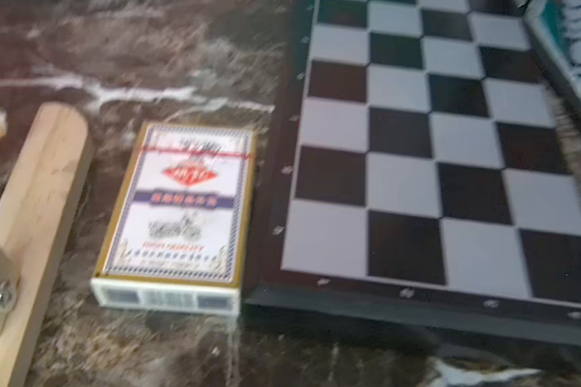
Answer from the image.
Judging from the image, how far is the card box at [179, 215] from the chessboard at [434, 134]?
12.6 centimetres
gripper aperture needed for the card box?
5.7 centimetres
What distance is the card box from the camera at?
19.8 centimetres
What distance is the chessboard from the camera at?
22.2 centimetres
